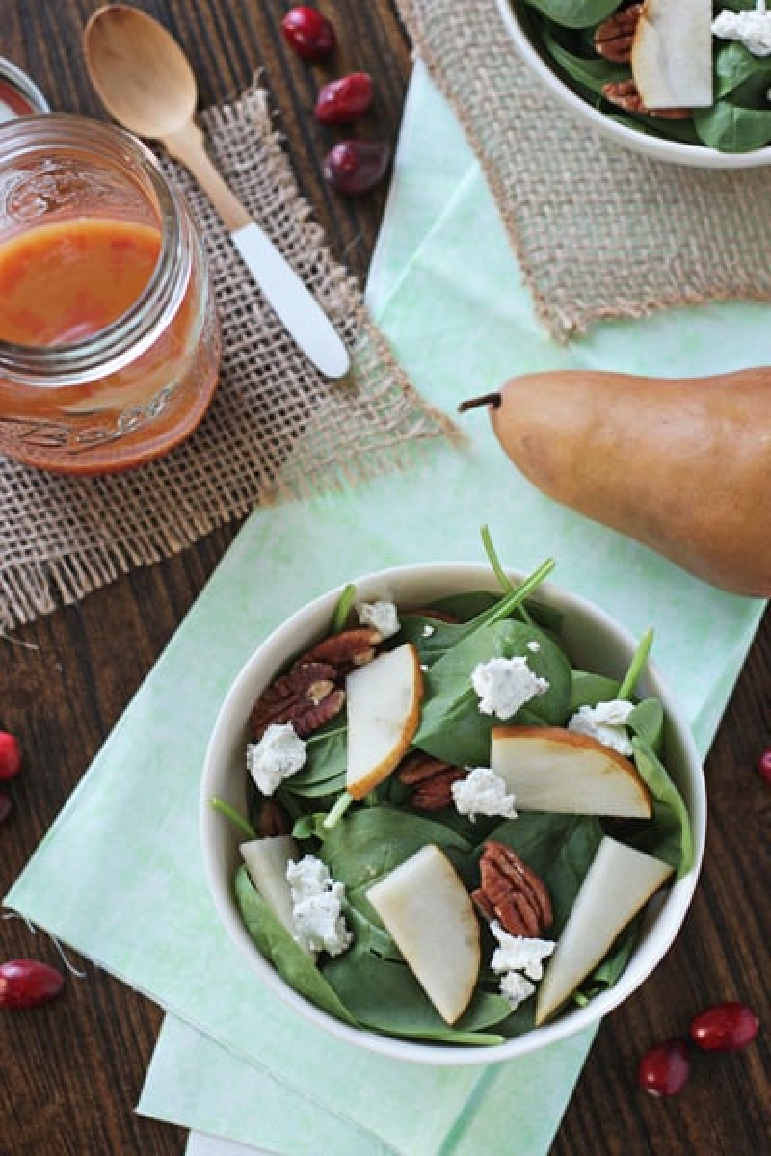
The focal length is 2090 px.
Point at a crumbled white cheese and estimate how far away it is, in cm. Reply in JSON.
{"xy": [317, 906], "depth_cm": 60.7}
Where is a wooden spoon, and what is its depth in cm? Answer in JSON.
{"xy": [168, 120], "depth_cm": 72.8}
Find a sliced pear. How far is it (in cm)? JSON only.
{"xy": [432, 927], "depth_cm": 59.9}
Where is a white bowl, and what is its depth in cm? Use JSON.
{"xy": [583, 648], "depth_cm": 65.8}
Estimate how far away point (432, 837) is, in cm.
61.3
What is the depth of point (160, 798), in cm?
71.2
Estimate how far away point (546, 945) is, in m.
0.604
